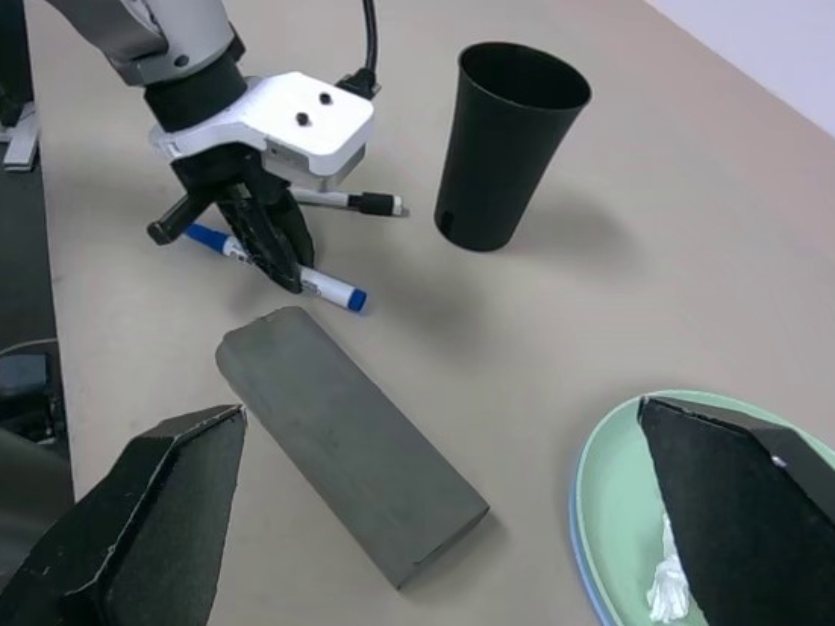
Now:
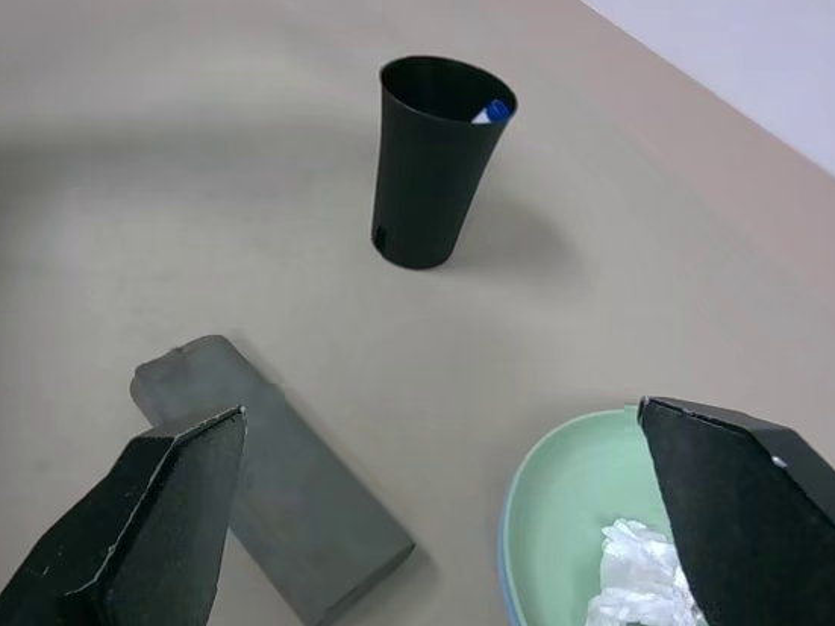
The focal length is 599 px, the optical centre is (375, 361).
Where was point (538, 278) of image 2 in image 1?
[594, 263]
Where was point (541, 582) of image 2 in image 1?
[609, 548]
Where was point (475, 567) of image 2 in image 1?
[544, 533]
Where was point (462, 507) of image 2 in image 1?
[530, 477]
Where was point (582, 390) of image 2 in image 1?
[639, 372]
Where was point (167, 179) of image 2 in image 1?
hidden
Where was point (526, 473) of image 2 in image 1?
[595, 446]
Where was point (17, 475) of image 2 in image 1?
[115, 431]
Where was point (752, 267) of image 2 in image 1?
[801, 260]
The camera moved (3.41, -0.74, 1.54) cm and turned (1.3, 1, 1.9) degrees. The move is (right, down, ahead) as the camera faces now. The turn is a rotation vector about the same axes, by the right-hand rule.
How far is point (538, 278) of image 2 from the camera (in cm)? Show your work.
Same point in image 1: (594, 263)
Lens distortion: small
Without the rotation = (594, 263) rotated by (-1.3, -1, -1.9) degrees = (578, 271)
Shift in x = 578 - 538 = 40 px
Pixels from centre = 578 - 375 = 203 px
Depth = (focal length · move right - pixels from centre · move ahead) / shift = (599 · 3.41 - 203 · 1.54) / 40 = (2042.59 - 312.62) / 40 = 1729.97 / 40 = 43.2 cm
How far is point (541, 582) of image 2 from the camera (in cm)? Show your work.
Same point in image 1: (609, 548)
Lens distortion: small
Without the rotation = (609, 548) rotated by (-1.3, -1, -1.9) degrees = (605, 554)
Shift in x = 605 - 541 = 64 px
Pixels from centre = 605 - 375 = 230 px
Depth = (focal length · move right - pixels from centre · move ahead) / shift = (599 · 3.41 - 230 · 1.54) / 64 = (2042.59 - 354.2) / 64 = 1688.39 / 64 = 26.4 cm
